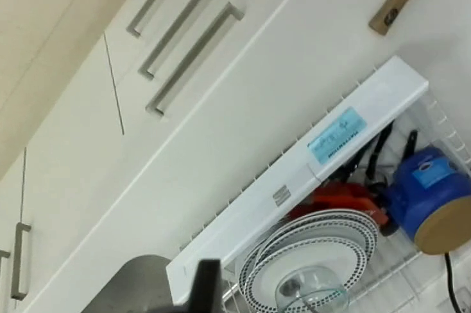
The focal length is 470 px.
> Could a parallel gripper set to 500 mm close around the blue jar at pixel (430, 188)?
Yes.
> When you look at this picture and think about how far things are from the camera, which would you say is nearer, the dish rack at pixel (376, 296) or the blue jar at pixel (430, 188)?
blue jar
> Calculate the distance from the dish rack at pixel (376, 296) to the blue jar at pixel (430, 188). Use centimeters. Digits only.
33
